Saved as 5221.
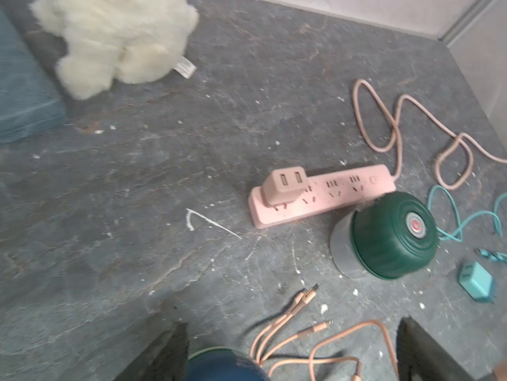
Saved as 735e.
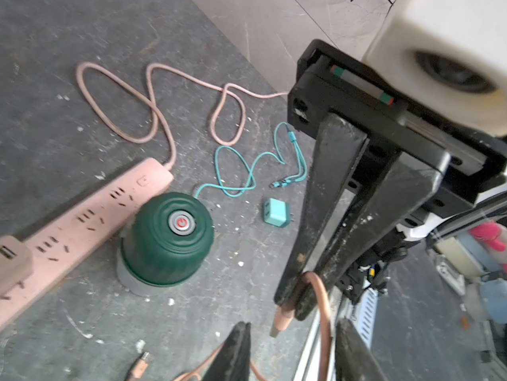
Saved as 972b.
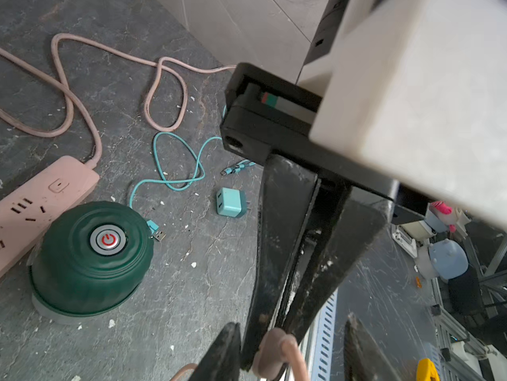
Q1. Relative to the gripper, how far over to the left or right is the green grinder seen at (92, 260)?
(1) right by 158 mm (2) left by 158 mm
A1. 2

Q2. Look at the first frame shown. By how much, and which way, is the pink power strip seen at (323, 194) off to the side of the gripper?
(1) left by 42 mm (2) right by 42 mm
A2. 2

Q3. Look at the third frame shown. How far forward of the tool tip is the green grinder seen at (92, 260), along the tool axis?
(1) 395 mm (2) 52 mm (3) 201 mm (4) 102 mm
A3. 4

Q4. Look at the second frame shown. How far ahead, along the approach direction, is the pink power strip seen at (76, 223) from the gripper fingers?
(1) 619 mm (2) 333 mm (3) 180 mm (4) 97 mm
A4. 3

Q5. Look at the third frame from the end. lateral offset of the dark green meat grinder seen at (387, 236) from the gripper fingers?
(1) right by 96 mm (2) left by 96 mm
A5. 1

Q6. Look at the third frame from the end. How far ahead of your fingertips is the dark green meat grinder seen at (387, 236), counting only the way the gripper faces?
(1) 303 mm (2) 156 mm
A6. 2

